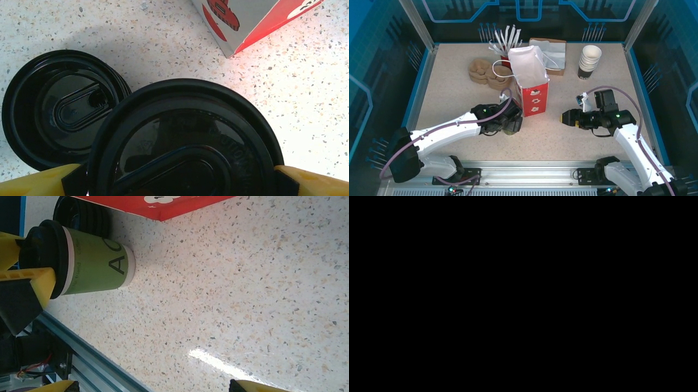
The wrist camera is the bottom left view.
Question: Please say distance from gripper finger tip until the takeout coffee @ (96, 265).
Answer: About 212mm

